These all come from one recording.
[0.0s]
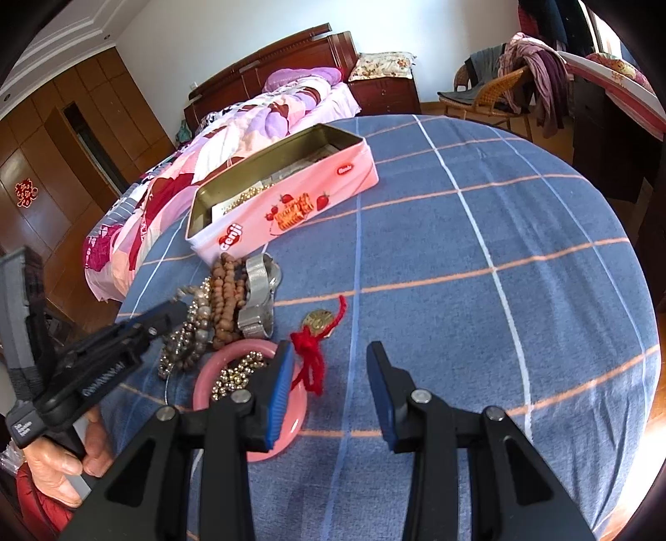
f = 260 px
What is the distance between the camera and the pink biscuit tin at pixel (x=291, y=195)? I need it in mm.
219
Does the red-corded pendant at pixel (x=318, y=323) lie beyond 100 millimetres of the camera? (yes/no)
Yes.
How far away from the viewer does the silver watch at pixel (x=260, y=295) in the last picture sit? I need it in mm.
183
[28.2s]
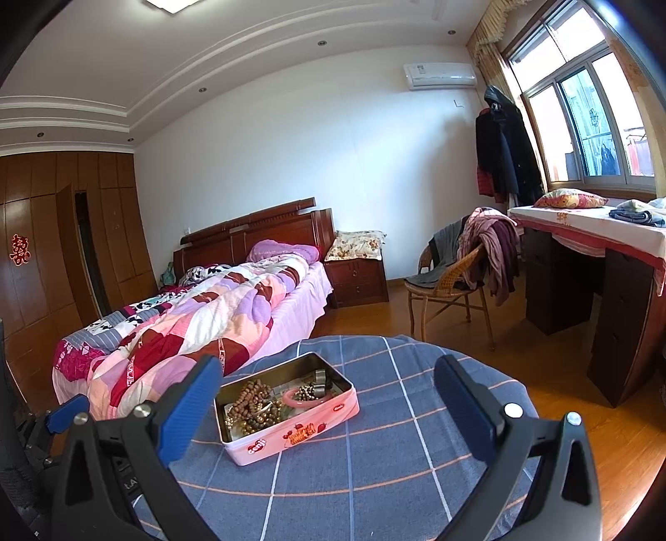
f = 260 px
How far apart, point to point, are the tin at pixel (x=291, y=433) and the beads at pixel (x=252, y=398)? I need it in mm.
104
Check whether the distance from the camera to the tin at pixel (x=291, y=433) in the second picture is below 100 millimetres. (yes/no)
No.
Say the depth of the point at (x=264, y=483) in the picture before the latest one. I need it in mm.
103
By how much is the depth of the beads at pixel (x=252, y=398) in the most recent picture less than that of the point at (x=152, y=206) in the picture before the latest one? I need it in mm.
395
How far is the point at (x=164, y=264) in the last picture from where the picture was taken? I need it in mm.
3121
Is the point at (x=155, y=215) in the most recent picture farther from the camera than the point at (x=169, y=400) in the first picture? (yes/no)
Yes.
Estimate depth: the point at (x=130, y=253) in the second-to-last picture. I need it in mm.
752
